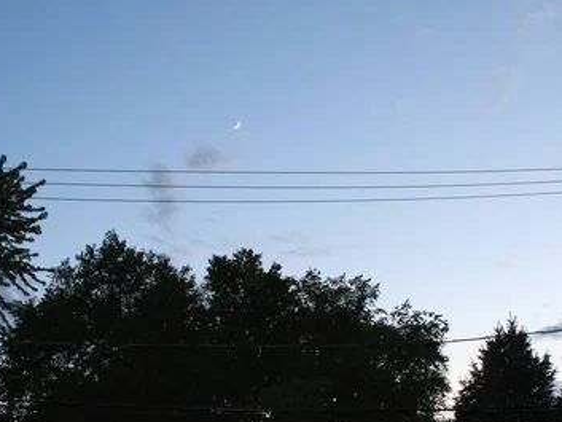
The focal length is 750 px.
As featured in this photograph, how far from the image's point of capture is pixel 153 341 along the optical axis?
180 feet

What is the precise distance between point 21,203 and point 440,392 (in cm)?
4313

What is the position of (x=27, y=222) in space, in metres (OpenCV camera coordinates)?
(-9.66, 0.43, 28.40)

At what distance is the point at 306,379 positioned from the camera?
173 feet

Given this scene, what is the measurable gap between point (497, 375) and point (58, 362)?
32.4 m

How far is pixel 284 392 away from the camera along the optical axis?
1952 inches

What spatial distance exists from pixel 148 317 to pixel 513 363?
2595cm

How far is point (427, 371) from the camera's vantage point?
203 feet

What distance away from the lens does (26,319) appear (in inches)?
2221

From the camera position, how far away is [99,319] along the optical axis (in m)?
58.4

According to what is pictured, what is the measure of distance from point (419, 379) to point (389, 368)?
3.18 meters

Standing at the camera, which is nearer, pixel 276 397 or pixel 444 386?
pixel 276 397

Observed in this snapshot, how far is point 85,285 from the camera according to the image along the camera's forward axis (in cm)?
6076

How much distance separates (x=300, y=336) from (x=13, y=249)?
1312 inches

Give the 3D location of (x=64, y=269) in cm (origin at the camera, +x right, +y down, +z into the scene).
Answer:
(-1791, 488, 6167)

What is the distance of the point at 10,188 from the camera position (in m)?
27.9

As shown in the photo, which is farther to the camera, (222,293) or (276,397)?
(222,293)

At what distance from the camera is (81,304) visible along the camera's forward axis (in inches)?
2342

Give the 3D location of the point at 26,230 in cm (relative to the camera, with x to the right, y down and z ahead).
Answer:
(-972, 73, 2840)

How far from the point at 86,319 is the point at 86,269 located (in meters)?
5.03
